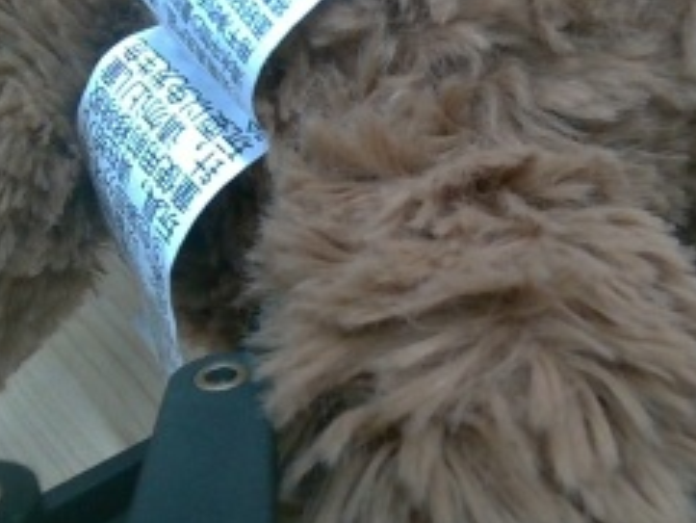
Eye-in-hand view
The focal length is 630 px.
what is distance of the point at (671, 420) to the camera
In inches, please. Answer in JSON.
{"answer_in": 2.5}
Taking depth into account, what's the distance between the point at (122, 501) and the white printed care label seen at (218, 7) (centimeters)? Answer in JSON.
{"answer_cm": 6.5}
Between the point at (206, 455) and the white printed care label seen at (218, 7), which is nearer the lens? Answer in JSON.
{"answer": "point at (206, 455)"}
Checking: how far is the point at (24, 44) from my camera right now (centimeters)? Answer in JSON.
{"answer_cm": 11.8}
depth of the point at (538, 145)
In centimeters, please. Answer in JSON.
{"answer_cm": 7.7}
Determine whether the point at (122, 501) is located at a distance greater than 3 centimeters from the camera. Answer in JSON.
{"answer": true}
